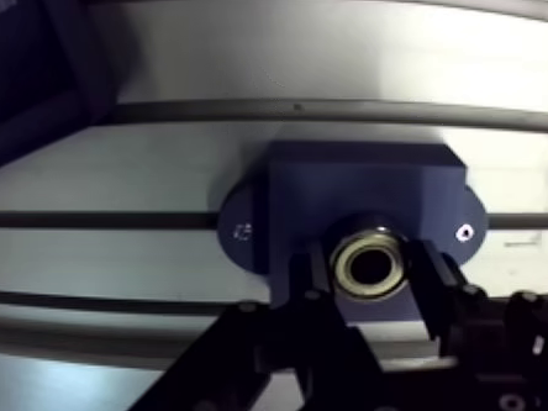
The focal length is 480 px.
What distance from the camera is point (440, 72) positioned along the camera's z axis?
0.17m

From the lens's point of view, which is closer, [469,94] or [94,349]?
[469,94]

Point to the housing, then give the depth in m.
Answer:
[363,183], 0.172 m

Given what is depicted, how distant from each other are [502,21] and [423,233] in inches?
3.66

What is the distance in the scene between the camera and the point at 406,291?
19.1 centimetres

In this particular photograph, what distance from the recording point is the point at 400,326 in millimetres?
234

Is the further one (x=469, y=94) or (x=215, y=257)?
(x=215, y=257)

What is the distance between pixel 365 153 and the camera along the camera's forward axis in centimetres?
17.9

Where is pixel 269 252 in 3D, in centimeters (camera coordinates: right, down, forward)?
(-0.2, 1.8, 18.5)

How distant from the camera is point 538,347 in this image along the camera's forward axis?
0.12 meters

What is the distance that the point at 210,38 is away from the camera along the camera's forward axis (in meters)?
0.17

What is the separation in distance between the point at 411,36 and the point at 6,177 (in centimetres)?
18.9

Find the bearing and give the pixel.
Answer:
(372, 261)

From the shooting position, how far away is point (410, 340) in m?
0.24

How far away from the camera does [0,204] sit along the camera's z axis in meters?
0.20

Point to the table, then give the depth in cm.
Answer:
(384, 64), 17.5 cm

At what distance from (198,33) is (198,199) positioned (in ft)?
0.23

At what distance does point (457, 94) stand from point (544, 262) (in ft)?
0.35

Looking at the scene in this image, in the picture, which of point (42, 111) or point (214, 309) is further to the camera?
point (214, 309)

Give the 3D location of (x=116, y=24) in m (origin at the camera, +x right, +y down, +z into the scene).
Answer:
(-0.062, -0.071, 0.168)
